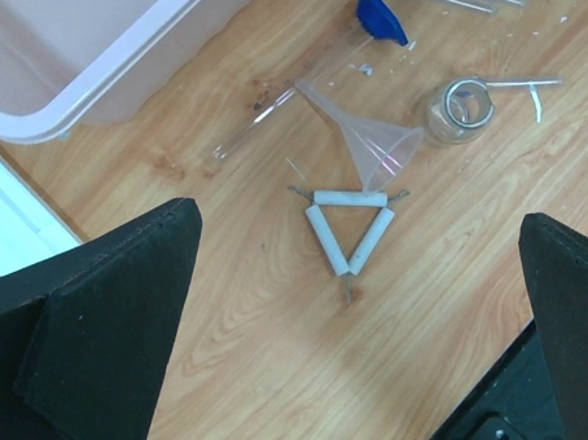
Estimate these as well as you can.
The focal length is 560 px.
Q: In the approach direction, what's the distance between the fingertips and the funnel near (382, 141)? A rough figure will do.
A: About 18cm.
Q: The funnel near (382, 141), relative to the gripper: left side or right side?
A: Right.
